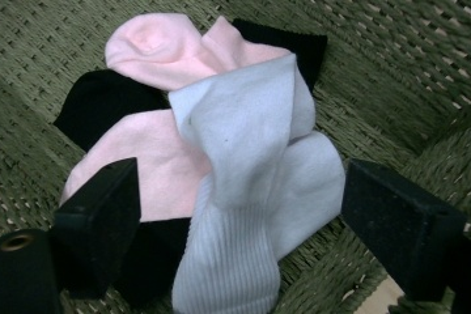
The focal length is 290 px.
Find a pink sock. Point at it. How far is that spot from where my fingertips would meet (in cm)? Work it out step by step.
Where the fingertips would meet: at (239, 173), depth ≈ 11.2 cm
Pink sock: at (160, 54), depth ≈ 22.0 cm
Forward = object depth - fingertip depth = 22.0 - 11.2 = 10.8 cm
Right of the fingertips ≈ -5.3 cm
Down from the fingertips ≈ -8.6 cm
Total distance = √(forward² + right² + down²) = √(10.8² + (-5.3)² + (-8.6)²) = 14.8 cm
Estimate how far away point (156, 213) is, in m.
0.204
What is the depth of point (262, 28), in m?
0.212
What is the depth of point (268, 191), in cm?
16.7
